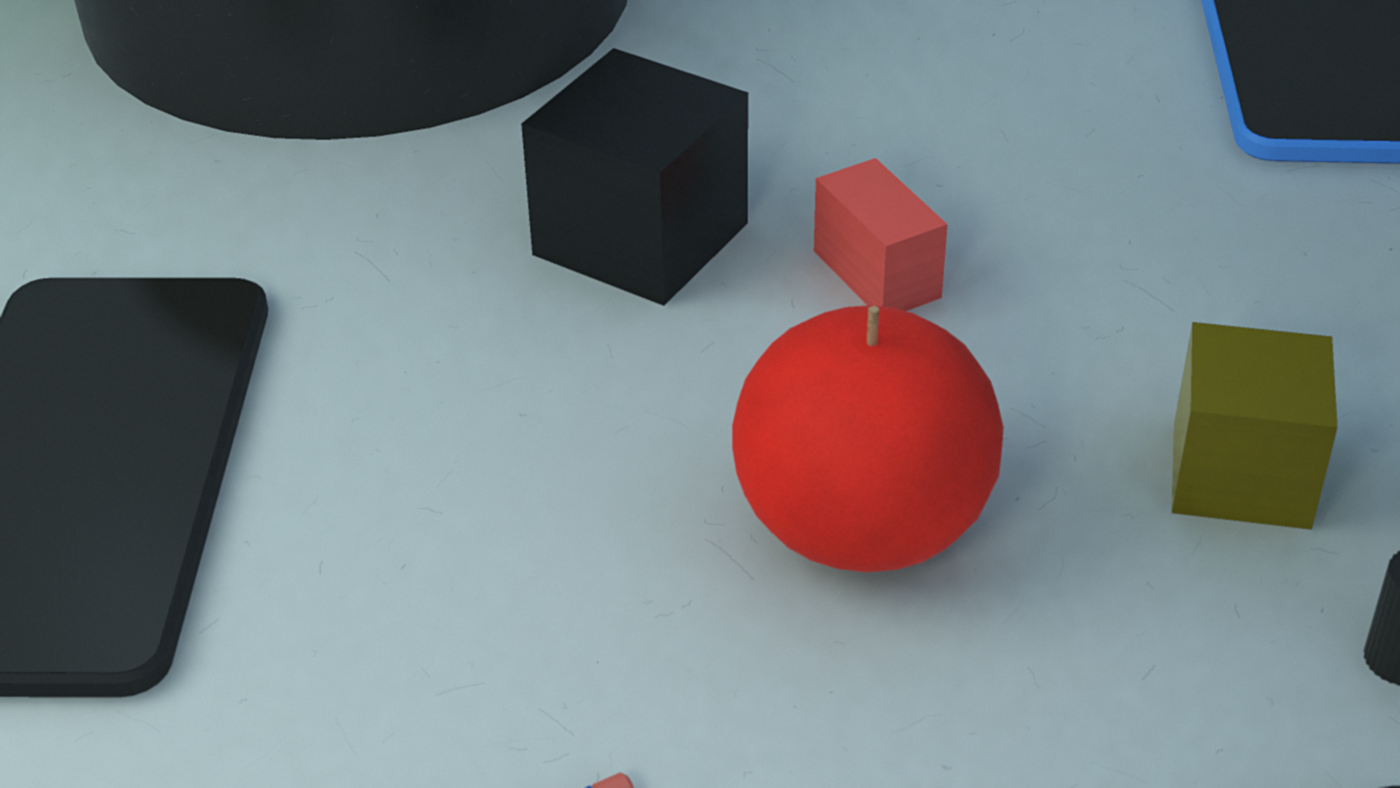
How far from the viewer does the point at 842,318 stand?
0.51m

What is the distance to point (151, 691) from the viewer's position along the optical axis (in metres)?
0.50

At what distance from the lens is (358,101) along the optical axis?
2.189 ft

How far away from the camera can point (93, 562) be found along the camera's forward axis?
20.57 inches

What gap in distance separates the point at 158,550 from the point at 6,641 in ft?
0.14

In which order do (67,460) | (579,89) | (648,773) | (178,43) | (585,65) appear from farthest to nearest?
(585,65) → (178,43) → (579,89) → (67,460) → (648,773)

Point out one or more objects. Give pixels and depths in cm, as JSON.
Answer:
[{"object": "phone", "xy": [112, 470], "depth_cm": 54.8}]

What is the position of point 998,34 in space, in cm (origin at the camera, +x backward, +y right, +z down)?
(-71.8, 10.2, -12.3)

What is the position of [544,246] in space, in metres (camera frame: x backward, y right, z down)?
(-0.623, -0.046, -0.044)

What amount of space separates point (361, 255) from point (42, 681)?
181mm

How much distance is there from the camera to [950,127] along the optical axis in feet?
2.22

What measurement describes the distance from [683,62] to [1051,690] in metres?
0.29

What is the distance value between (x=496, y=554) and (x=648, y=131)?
0.442 ft

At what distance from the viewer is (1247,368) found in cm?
53.0

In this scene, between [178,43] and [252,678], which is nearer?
[252,678]

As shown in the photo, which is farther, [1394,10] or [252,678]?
[1394,10]

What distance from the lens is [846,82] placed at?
2.287 feet

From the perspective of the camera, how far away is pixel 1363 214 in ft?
2.09
